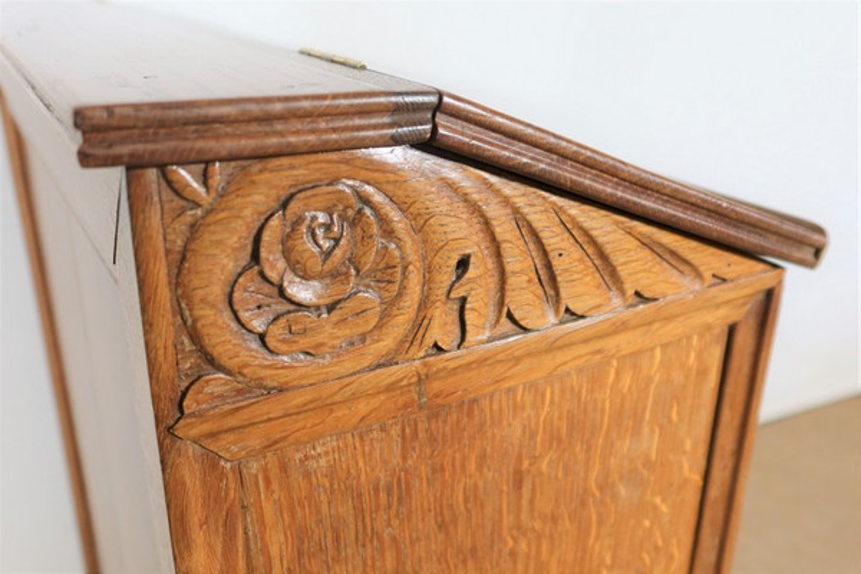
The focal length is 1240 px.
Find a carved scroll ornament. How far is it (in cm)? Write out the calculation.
Location: (402, 264)
Edge pixels: (178, 273), (746, 260)
Apparent span = sqrt((746 - 178)**2 + (273 - 260)**2) = 568 px
True span ~ 29.8 cm
Depth = focal length * true span / apparent span = 1240 * 29.8 / 568 = 65.1 cm
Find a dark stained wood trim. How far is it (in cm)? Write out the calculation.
Location: (620, 182)
Edge pixels: (436, 119), (821, 251)
Apparent span = sqrt((821 - 436)**2 + (251 - 119)**2) = 407 px
True span ~ 22.9 cm
Depth = focal length * true span / apparent span = 1240 * 22.9 / 407 = 69.8 cm
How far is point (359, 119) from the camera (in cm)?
60.0
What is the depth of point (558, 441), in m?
0.770
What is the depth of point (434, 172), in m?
0.647
